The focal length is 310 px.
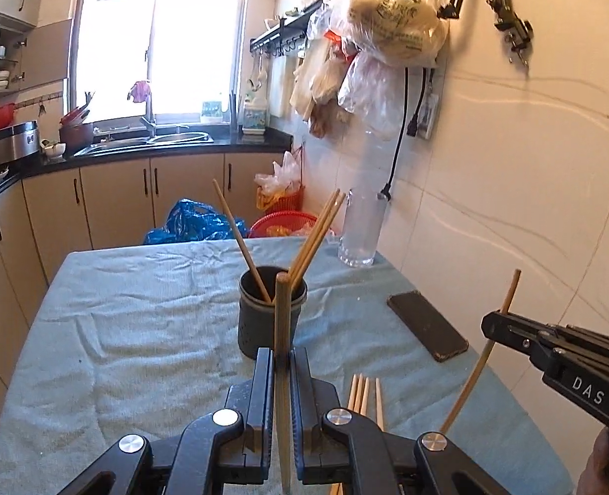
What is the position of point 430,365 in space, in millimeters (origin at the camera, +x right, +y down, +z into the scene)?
(189, 169, 400)

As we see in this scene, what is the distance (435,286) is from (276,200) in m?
0.832

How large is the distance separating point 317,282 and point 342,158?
25.69 inches

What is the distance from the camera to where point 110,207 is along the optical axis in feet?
4.203

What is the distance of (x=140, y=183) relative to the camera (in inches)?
51.16

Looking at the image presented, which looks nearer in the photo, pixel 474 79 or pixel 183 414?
pixel 183 414

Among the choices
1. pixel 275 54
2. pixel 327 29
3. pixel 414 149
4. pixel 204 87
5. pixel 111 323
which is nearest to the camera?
pixel 111 323

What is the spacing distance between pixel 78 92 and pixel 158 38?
622 millimetres

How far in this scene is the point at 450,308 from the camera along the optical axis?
65.2 cm

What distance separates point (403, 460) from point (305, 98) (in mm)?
1204

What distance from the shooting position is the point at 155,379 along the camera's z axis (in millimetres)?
308

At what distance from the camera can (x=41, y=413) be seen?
0.211 metres

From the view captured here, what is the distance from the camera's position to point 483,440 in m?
0.279

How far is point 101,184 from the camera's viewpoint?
121.3 cm

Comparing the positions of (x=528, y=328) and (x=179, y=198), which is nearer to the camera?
(x=528, y=328)

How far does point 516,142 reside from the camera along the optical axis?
0.456 metres

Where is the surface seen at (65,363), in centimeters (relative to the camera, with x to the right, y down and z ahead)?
(-31.2, 14.5, 28.7)
